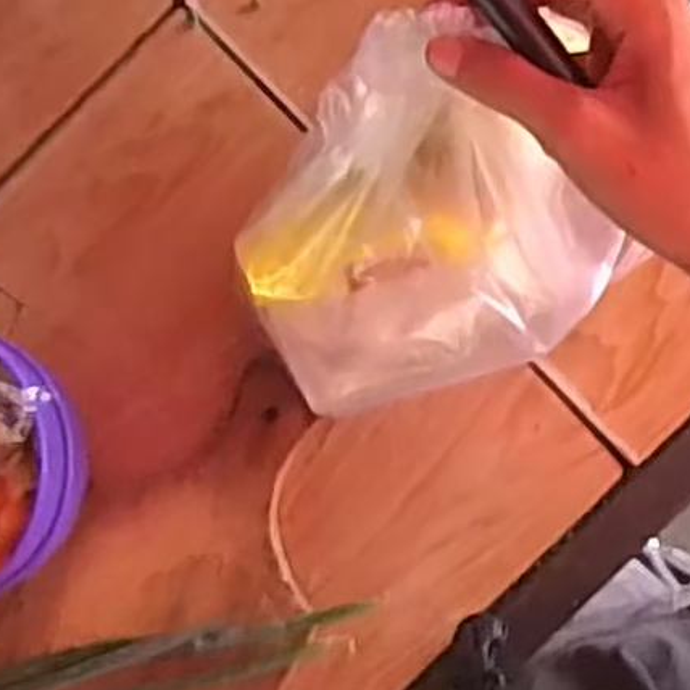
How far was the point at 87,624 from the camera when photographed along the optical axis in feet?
2.244

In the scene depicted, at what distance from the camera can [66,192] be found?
0.729 metres

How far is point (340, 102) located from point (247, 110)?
0.842ft

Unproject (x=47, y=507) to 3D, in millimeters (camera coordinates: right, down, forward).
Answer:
(-152, 85, 616)

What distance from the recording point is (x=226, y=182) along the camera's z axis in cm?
70.3

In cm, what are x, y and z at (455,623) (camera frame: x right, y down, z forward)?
(6.3, 15.9, 63.9)

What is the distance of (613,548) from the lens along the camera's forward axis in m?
0.623

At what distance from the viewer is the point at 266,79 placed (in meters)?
0.704

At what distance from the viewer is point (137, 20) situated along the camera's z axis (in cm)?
72.4

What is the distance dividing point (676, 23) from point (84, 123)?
0.456m

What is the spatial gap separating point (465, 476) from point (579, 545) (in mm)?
78

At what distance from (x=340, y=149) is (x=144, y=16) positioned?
31.1cm

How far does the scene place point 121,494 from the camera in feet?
2.242

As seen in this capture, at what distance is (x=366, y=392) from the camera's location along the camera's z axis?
616 millimetres

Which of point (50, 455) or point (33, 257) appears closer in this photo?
point (50, 455)

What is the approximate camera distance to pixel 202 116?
71.4 centimetres

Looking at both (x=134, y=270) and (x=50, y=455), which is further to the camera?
(x=134, y=270)

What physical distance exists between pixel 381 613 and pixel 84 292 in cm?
26.7

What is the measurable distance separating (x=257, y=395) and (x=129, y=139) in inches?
7.17

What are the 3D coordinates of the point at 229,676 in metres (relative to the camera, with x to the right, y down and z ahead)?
(-0.064, 0.189, 0.658)
